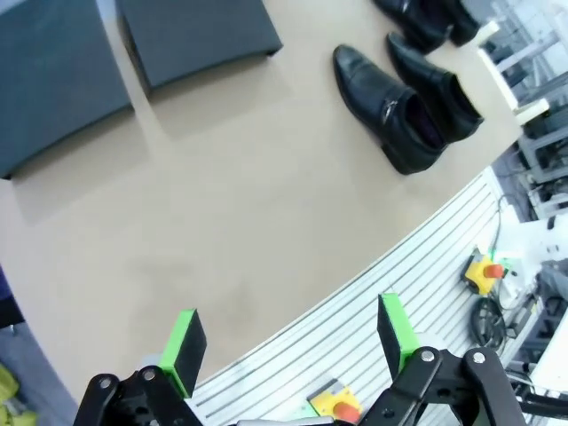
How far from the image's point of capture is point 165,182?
42.9cm

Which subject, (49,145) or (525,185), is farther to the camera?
(525,185)

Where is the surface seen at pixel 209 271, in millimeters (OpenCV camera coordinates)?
(-105, 72, 429)

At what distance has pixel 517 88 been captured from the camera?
7.538 ft

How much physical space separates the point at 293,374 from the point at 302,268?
0.255 meters

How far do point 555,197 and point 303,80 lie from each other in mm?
2611

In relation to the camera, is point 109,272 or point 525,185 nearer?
point 109,272

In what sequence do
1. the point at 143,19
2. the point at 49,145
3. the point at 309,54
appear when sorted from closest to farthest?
the point at 49,145 < the point at 143,19 < the point at 309,54

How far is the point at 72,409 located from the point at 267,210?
51.73 inches

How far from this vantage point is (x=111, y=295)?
382 mm

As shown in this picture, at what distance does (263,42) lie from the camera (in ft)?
1.431

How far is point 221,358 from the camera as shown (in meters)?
0.414

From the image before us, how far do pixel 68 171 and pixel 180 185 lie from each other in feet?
0.567

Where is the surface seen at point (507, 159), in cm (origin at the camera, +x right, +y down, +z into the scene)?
(170.0, -45.7, 203.5)

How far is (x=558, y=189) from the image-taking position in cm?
194.9

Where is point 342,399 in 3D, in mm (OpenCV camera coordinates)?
(106, 345, 538)

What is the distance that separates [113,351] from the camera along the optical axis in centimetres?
36.9

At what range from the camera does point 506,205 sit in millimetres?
840

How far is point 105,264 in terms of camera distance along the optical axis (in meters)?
0.386

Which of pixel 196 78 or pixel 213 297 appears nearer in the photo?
pixel 213 297

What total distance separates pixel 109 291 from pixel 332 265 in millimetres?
328

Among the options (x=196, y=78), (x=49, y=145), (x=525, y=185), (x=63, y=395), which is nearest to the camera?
(x=49, y=145)

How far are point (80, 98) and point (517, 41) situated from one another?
419.6cm
